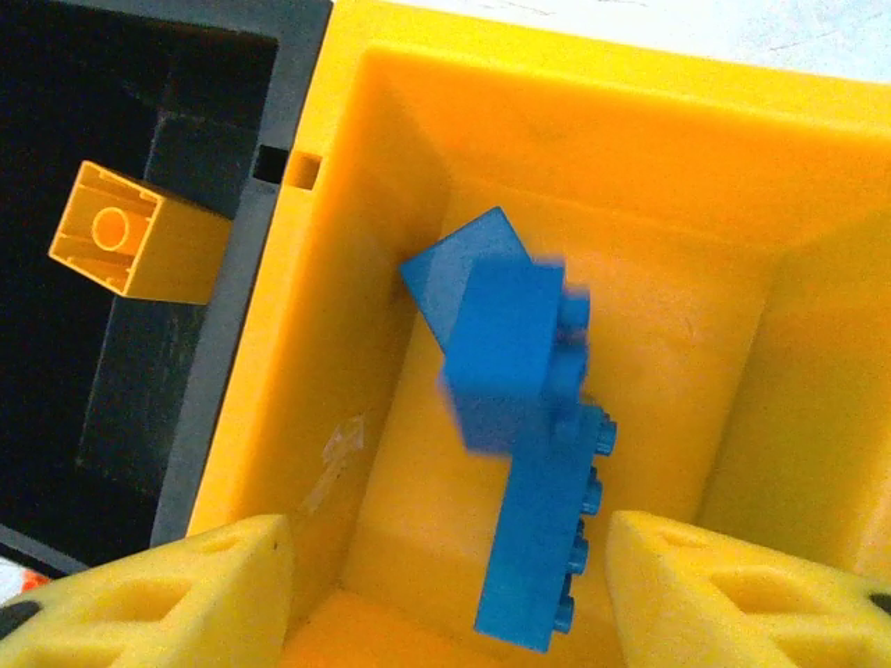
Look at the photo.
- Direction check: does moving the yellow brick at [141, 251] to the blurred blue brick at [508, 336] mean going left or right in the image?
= right
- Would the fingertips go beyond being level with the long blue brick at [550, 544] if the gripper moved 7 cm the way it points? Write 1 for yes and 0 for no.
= 1
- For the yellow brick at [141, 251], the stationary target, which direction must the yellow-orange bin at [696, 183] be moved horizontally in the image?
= left
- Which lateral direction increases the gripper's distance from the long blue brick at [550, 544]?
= left
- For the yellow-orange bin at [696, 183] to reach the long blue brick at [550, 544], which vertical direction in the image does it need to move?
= down
